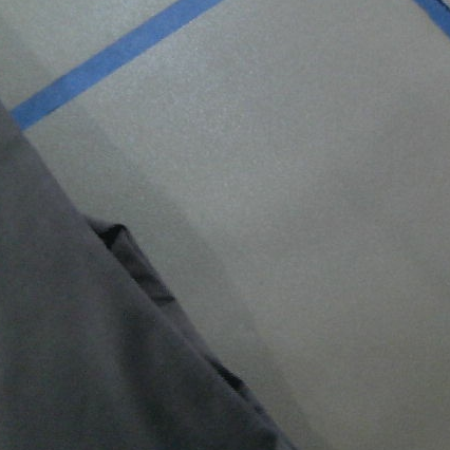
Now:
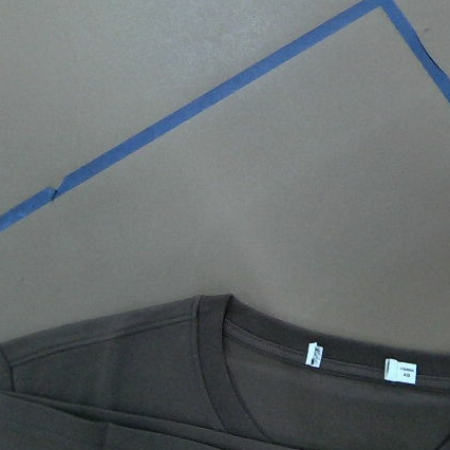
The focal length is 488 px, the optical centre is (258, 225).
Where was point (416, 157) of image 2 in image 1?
[439, 185]
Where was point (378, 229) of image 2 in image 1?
[382, 331]
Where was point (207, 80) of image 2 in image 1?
[41, 75]
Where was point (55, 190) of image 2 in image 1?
out of view
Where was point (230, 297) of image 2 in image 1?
out of view
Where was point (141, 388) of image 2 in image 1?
out of view
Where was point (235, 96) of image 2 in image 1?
[92, 99]
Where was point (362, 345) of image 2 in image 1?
out of view
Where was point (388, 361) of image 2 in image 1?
out of view
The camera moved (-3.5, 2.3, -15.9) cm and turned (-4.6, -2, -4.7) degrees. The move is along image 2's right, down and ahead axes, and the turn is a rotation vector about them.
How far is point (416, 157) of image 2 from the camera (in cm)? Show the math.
Same point in image 1: (439, 185)
Lens distortion: small
Corrected for the turn = (439, 185) rotated by (4.6, 2, 4.7) degrees = (465, 161)
Parallax in x = 465 - 416 = 49 px
Pixels from centre = 465 - 258 = 207 px
Depth = (focal length · move right - pixels from centre · move ahead) / parallax = (488 · (-3.5) - 207 · (-15.9)) / 49 = (-1708 - (-3291.3)) / 49 = 1583.3 / 49 = 32.3 cm
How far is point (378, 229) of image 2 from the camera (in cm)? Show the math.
Same point in image 1: (382, 331)
Lens distortion: small
Corrected for the turn = (382, 331) rotated by (4.6, 2, 4.7) degrees = (391, 302)
Parallax in y = 302 - 229 = 73 px
Pixels from centre = 302 - 225 = 77 px
Depth = (focal length · move down - pixels from centre · move ahead) / parallax = (488 · 2.3 - 77 · (-15.9)) / 73 = (1122.4 - (-1224.3)) / 73 = 2346.7 / 73 = 32.1 cm
